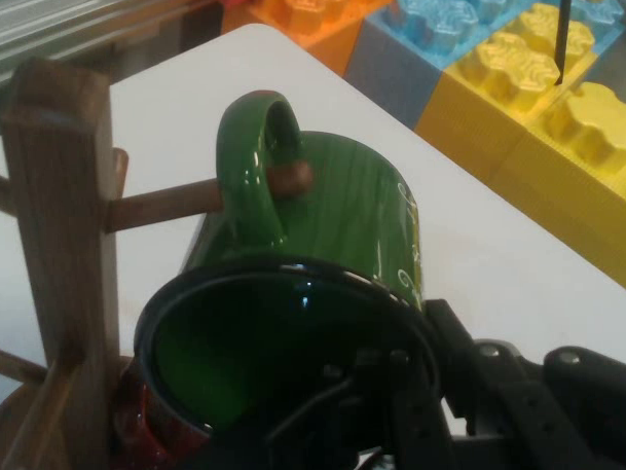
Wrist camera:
The distance from the camera to the wooden mug tree located at (56, 244) is 18.7 cm.
Between pixel (438, 357) and pixel (149, 109), the one that lies farther from the camera is pixel (149, 109).
Of pixel (257, 385) and pixel (19, 291), the one sitting further away is pixel (19, 291).
Along the depth axis, pixel (24, 433) lies beyond pixel (39, 62) by 2.5 cm.
The depth at pixel (587, 207) is 91.5 cm.
Taking depth into account, the wooden mug tree located at (56, 244) and pixel (438, 357) are 11.6 cm apart.
